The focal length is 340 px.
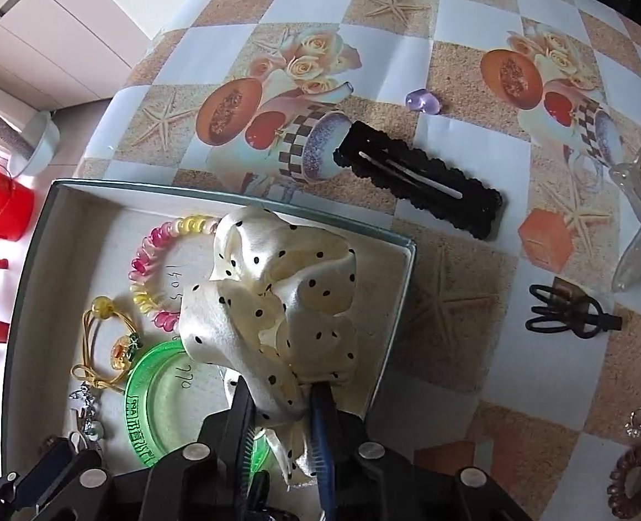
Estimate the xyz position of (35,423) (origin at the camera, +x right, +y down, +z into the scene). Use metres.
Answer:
(-0.200, 0.111, 0.156)

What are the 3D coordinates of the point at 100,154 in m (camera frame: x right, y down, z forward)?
(-0.157, -0.084, 0.203)

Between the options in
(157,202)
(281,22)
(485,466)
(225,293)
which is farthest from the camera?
(281,22)

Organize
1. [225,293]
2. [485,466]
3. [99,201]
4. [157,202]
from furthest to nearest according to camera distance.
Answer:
[99,201], [157,202], [485,466], [225,293]

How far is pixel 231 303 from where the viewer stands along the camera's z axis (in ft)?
0.325

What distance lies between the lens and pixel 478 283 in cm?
14.1

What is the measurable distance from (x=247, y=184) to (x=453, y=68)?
0.142 meters

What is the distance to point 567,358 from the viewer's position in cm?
12.3

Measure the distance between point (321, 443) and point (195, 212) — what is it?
12.3cm

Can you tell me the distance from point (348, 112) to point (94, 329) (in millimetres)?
190

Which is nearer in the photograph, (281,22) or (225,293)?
(225,293)

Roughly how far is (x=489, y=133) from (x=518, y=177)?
0.028 metres

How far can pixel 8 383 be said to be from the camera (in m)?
0.138

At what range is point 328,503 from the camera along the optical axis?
0.210 ft

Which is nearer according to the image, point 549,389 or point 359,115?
point 549,389

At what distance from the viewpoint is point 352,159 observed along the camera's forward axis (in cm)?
15.4

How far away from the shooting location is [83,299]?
0.171 meters

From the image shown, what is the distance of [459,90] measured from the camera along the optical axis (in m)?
0.165

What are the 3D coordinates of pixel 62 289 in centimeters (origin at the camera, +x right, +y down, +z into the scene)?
(-17.0, 1.4, 17.7)

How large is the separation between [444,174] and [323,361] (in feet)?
0.339

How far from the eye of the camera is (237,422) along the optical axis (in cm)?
8.4

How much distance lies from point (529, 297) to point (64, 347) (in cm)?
26.3

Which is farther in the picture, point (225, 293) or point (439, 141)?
point (439, 141)
